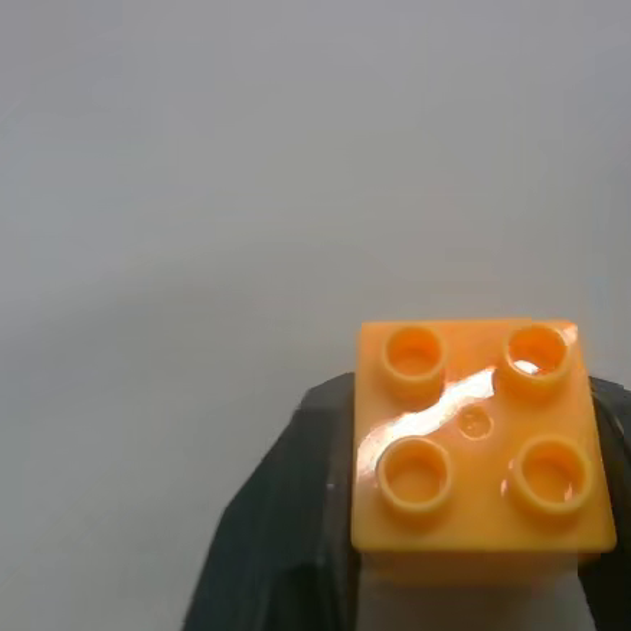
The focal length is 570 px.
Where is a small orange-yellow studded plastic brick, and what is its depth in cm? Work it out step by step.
Location: (481, 486)
Endpoints: (355, 455), (600, 448)
Span in pixels = √((600 − 355)² + (455 − 448)²) = 245 px
Real span ≈ 3.2 cm
Depth = focal length × real span / span in pixels = 570 × 3.2 / 245 = 7.4 cm
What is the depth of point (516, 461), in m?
0.07
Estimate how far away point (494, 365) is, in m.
0.08
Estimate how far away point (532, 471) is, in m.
0.07
